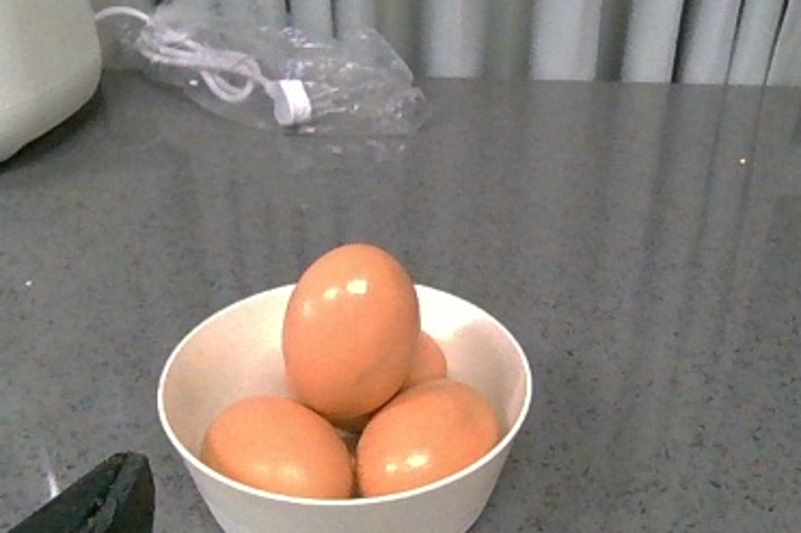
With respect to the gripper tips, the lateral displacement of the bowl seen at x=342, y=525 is 29 millimeters left.
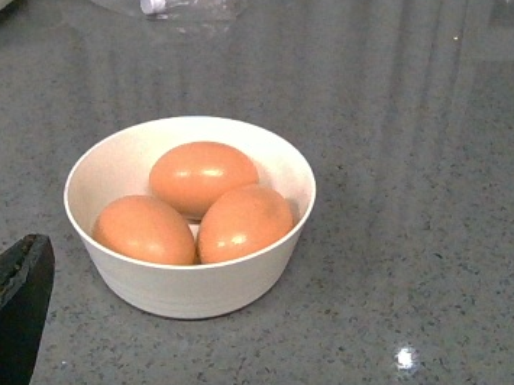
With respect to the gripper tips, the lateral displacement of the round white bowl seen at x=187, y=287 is 26 millimeters left.
